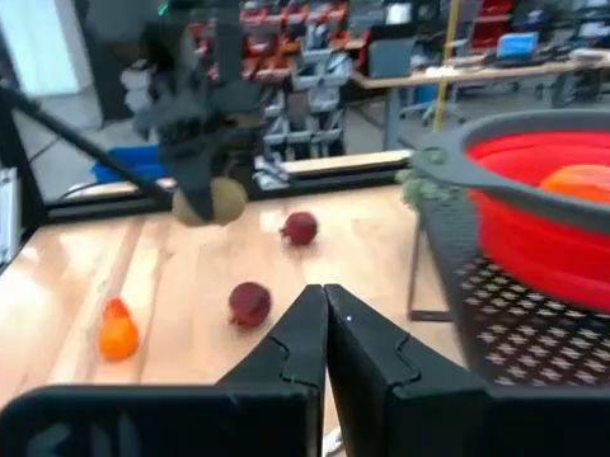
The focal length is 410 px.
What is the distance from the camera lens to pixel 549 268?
24.2cm

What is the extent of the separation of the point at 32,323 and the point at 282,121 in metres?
2.058

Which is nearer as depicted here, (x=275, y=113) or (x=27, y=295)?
(x=27, y=295)

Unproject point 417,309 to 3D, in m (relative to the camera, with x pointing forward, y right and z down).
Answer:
(0.468, 0.127, 0.091)

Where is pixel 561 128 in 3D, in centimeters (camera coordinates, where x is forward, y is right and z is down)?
(34.0, 20.7, -8.1)

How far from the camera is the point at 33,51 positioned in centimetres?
459.2

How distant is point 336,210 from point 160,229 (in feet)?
0.964

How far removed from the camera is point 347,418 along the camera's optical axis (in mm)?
79

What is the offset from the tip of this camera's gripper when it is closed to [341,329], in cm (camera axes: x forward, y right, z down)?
(-3.0, 0.3, 0.1)

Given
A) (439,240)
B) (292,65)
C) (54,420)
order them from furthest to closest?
(292,65), (439,240), (54,420)

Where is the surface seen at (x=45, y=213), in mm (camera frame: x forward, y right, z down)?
(675, -451, -25)

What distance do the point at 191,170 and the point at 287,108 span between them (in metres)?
2.098

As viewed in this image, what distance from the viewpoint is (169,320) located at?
459 mm

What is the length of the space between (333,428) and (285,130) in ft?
7.132

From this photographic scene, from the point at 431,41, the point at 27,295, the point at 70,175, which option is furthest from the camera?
the point at 70,175

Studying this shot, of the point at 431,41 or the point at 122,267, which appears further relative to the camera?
the point at 431,41

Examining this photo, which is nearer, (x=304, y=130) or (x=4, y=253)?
(x=4, y=253)

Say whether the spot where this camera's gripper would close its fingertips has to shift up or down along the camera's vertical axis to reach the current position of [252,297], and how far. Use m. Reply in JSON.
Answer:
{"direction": "down", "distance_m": 0.056}

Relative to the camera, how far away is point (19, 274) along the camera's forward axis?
54.8 centimetres

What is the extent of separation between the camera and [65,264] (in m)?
0.568

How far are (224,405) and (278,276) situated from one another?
502mm

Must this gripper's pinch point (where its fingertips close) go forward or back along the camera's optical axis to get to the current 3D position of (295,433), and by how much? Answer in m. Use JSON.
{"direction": "back", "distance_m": 0.076}

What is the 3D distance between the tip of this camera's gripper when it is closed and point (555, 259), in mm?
184

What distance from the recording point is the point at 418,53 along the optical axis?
102.31 inches

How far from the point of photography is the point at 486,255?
311 mm

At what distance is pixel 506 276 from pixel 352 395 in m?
0.250

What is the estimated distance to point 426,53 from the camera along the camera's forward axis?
8.698 feet
